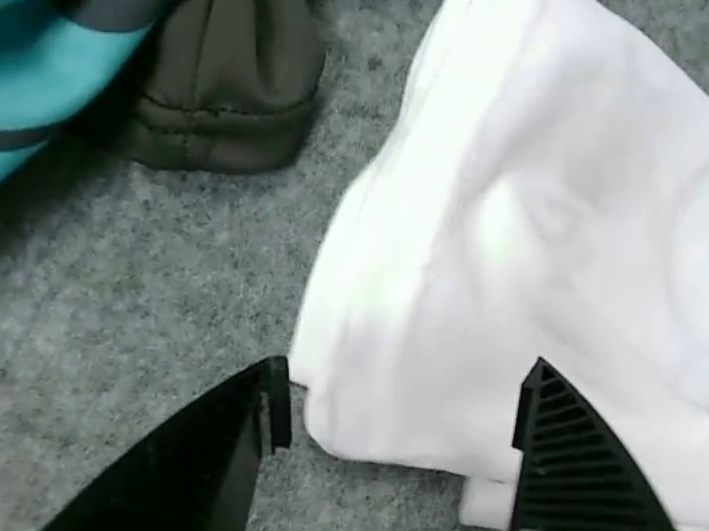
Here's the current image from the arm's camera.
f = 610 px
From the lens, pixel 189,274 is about 17 centimeters away.
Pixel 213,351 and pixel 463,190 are 8 centimeters apart.
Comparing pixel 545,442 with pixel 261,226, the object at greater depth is pixel 261,226.
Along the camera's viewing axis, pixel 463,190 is 16 centimeters out.
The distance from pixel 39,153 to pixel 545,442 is 14 centimeters.
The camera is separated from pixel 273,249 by 17 centimeters.
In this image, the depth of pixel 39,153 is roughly 16 centimeters.
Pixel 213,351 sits 17 centimeters from the camera.
